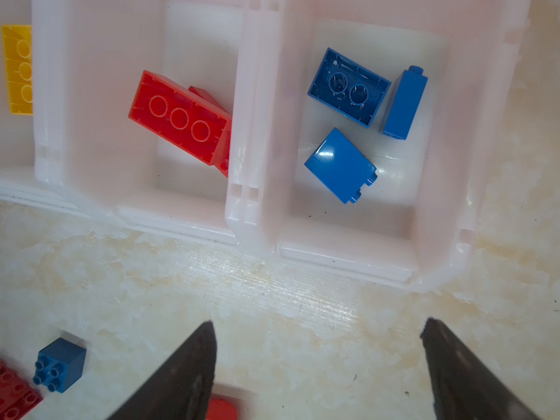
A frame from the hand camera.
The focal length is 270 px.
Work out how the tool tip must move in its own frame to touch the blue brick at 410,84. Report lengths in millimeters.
59 mm right, then 61 mm up, then 117 mm forward
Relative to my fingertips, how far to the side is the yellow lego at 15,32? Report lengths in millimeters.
233 mm left
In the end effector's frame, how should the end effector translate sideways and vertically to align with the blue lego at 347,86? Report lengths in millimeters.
22 mm right, then 57 mm up
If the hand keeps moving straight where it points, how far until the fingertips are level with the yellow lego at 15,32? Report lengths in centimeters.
17.9 cm
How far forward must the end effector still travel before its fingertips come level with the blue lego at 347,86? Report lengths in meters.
0.136 m
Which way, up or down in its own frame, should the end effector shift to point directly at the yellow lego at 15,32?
up
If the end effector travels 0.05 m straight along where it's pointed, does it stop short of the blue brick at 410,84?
yes
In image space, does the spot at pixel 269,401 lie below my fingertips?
yes
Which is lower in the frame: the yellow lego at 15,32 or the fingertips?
the fingertips
